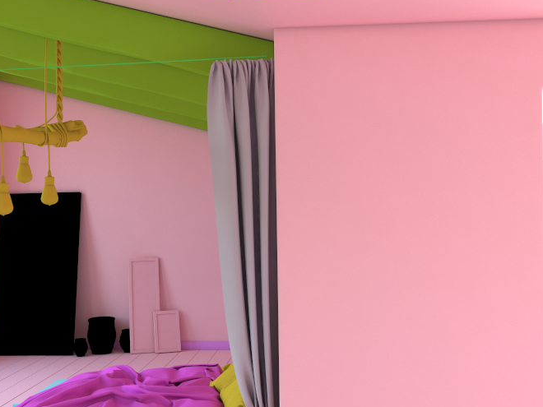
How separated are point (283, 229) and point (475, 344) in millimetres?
1186

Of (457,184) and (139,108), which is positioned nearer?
(457,184)

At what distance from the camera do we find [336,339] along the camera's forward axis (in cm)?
393

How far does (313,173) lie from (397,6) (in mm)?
968

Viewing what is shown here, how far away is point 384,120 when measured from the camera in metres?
3.92

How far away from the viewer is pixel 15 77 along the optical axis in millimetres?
10159

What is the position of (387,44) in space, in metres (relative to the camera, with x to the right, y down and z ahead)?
(0.63, -0.85, 3.91)

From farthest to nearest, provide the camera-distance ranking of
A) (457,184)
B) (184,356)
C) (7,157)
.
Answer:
(7,157), (184,356), (457,184)

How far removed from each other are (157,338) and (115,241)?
1.48 meters

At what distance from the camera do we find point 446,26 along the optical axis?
3893 mm

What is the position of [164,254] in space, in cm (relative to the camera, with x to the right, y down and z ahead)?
(-149, 71, 1012)

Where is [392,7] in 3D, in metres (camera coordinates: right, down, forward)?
(0.59, -0.97, 3.59)

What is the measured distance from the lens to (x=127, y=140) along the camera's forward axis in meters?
10.2

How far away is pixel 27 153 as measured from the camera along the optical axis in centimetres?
1027

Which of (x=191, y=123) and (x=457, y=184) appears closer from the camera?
(x=457, y=184)

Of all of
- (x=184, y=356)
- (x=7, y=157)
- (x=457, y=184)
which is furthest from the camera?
(x=7, y=157)

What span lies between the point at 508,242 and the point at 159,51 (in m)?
2.27

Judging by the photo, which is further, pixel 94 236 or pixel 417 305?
pixel 94 236

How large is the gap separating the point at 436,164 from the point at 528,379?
1.23 meters

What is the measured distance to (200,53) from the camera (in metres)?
4.33

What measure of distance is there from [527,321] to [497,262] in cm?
34

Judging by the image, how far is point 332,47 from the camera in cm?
394

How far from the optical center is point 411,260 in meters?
3.90
